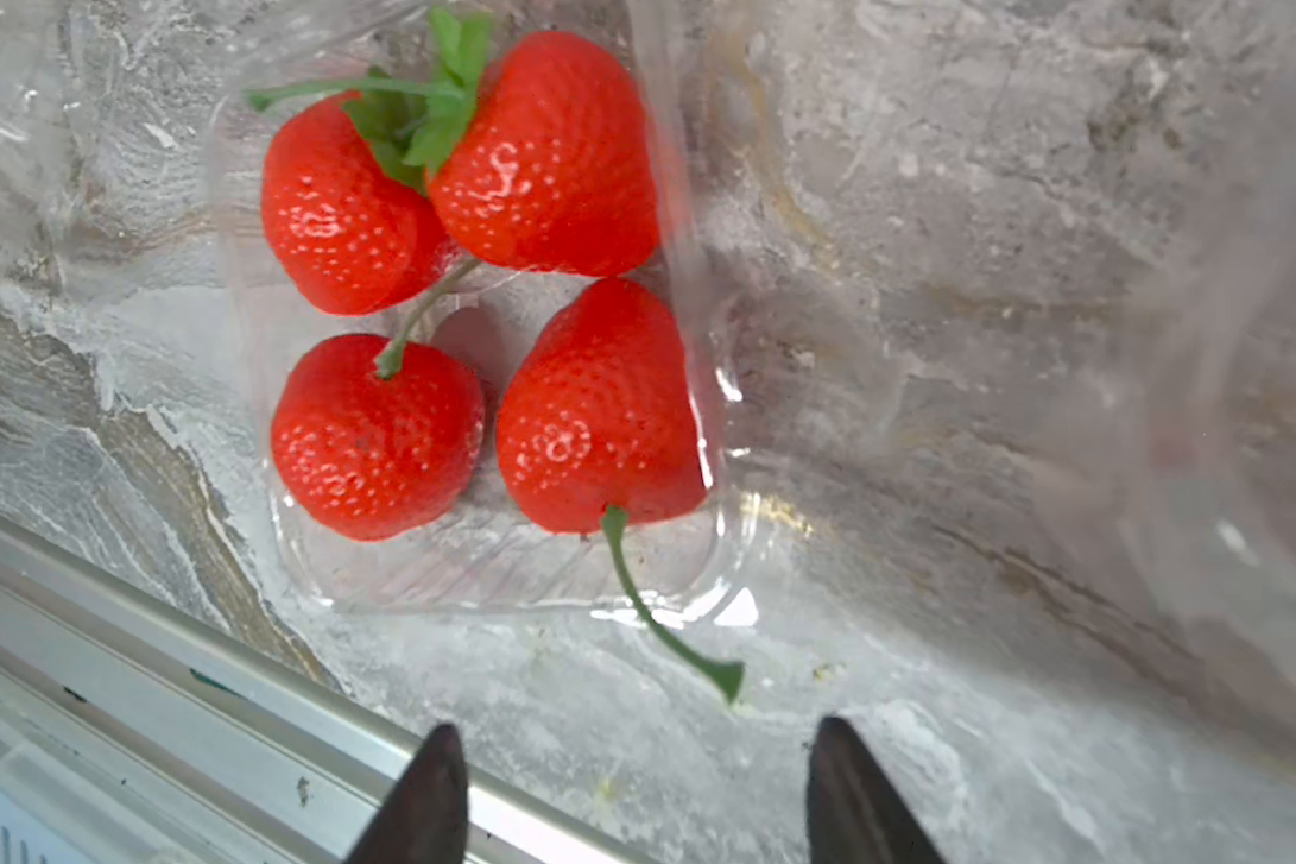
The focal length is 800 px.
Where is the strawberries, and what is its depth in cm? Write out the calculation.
Location: (552, 153)
Edges: (475, 114), (659, 224)
Size in pixels = √((659 − 475)² + (224 − 114)²) = 214 px
Real size ≈ 3.5 cm
Depth = focal length × real size ÷ size in pixels = 800 × 3.5 ÷ 214 = 13.1 cm
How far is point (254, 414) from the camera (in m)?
0.207
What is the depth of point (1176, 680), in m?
0.126
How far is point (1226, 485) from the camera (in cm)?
12.0
